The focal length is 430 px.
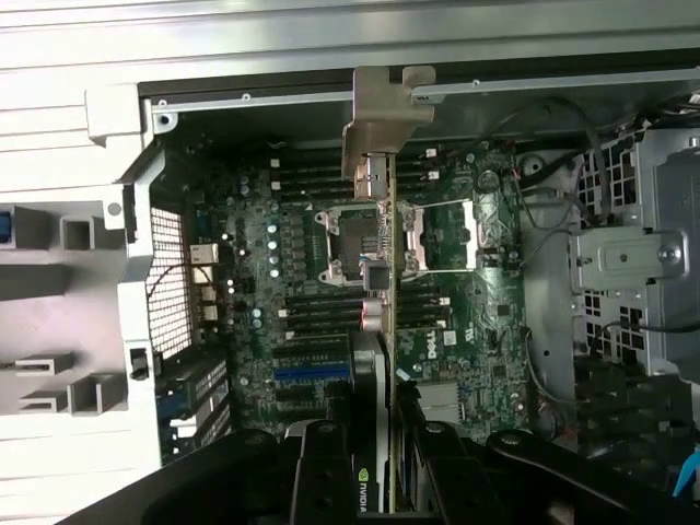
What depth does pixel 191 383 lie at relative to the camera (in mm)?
303

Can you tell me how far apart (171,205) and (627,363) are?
15.62 inches

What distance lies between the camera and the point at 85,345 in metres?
0.417

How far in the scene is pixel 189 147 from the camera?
314 mm

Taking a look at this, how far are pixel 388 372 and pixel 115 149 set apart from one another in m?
0.218

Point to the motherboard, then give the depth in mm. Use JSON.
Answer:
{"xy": [459, 296], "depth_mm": 407}

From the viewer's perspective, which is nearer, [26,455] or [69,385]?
[69,385]

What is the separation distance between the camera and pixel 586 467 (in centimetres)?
8.8

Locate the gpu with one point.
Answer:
(383, 275)

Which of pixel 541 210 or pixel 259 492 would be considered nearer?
pixel 259 492

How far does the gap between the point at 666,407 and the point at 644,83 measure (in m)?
0.241

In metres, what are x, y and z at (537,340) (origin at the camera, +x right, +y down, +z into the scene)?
(0.185, 0.071, 0.421)

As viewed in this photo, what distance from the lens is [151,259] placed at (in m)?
0.267

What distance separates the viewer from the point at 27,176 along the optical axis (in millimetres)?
419

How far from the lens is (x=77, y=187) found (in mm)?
420

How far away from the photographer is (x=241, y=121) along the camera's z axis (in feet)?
0.982

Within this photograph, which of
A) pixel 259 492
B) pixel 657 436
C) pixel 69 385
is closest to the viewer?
pixel 259 492

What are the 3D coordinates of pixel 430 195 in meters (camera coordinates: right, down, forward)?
(0.076, -0.068, 0.403)

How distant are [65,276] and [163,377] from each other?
0.206 meters
